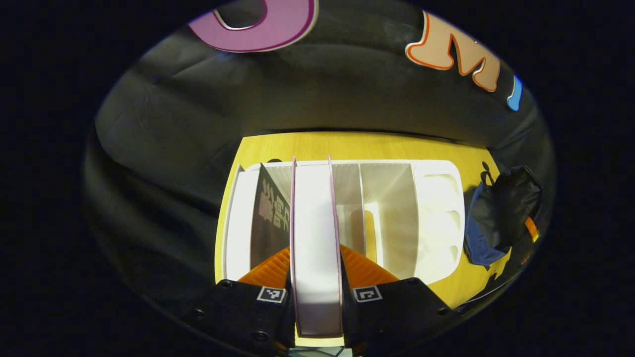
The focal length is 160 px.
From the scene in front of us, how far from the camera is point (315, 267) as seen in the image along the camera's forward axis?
9.5 cm

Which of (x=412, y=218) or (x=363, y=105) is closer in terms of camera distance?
(x=412, y=218)

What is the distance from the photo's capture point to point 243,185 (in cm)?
14.6

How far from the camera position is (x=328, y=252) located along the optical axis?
0.335 ft

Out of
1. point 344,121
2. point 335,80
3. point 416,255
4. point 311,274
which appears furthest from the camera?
point 344,121

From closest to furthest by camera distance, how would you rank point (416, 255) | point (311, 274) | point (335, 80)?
point (311, 274) → point (416, 255) → point (335, 80)

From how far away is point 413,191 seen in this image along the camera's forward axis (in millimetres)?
204

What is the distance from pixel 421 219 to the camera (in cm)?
18.3

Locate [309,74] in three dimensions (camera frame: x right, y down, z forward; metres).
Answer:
(-0.016, -0.227, 0.232)

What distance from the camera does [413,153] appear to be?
0.427 metres

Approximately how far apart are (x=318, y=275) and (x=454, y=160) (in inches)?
24.72

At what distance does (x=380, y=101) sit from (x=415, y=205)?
26.7 centimetres

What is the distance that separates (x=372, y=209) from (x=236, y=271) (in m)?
0.316

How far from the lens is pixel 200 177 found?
0.431 m

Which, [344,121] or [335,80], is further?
[344,121]

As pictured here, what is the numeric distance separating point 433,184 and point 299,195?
21.8 cm

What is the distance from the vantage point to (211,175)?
457 millimetres

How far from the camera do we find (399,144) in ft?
1.449

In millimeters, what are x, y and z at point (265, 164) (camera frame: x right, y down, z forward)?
(-79, -29, 225)

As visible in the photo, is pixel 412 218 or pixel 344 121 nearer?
pixel 412 218

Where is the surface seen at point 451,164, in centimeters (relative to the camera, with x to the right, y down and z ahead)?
(23.3, -3.3, 20.3)

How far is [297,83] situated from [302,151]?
0.710 feet

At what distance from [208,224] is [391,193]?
2.095ft
